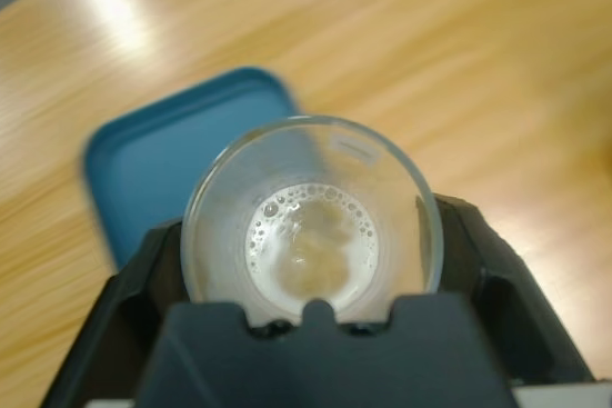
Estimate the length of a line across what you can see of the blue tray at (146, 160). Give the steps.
True size ≈ 16.2 cm
Opposite edges: (97, 209), (262, 69)
Apparent size = √((262 − 97)² + (209 − 69)²) = 216 px
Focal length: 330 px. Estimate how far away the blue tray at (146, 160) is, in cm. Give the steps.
Depth = focal length × true size / apparent size = 330 × 16.2 / 216 = 24.8 cm
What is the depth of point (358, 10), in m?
0.241
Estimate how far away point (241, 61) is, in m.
0.247
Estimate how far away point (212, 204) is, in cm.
10.1
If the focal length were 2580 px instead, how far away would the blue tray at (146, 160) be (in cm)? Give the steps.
Depth = focal length × true size / apparent size = 2580 × 16.2 / 216 = 193.5 cm
